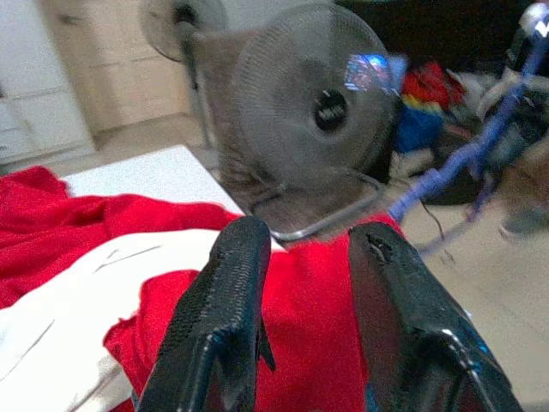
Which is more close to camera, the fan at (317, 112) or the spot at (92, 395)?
the spot at (92, 395)
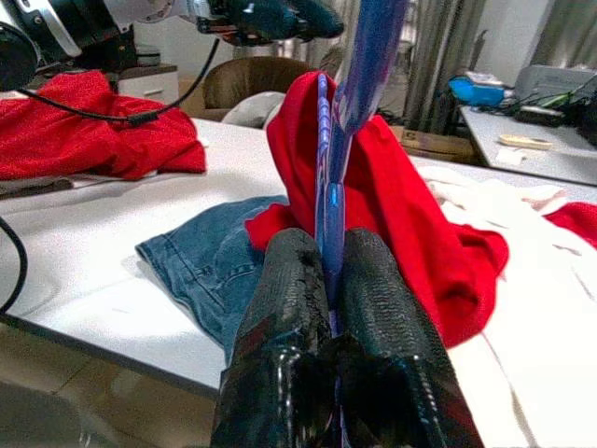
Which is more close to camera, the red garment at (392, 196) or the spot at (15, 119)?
the red garment at (392, 196)
